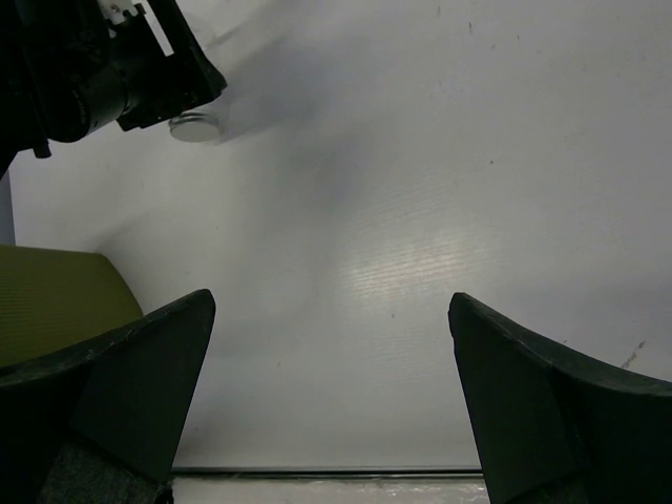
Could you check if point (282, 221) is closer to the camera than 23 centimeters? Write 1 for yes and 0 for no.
0
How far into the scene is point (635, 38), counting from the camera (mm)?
Approx. 291 millimeters.
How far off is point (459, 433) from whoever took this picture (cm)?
Approx. 35.0 centimeters.
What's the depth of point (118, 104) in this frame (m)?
Approx. 0.304 meters.
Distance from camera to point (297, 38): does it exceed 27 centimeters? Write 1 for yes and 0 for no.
1
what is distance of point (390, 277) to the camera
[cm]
Approx. 38.2 centimeters.
